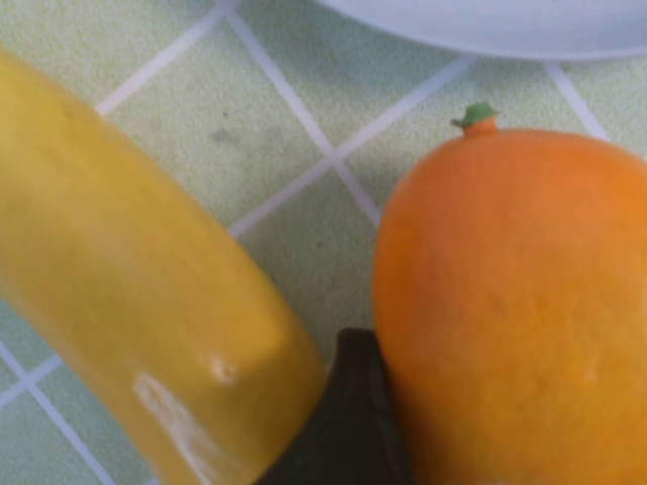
Depth estimate for the banana at (132,314), please. -> 4.0 inches
What's the z-distance of pixel (90,321) from the camera? -> 4.1 inches
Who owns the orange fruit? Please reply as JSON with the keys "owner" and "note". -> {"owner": null, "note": "The photo doesn't show who owns it, so I can't tell."}
At what distance from the camera does pixel (548,94) appear? -> 5.2 inches
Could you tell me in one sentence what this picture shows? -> A close-up of a curved yellow banana-like fruit and a rounded orange fruit with a small green-tipped stem, on a pale green surface with a pattern of light crossing lines, with the edge of a whitish plate-like object at the top.
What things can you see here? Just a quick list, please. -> Yellow banana, orange fruit, pale dish edge, dark gripper-like part, green patterned surface.
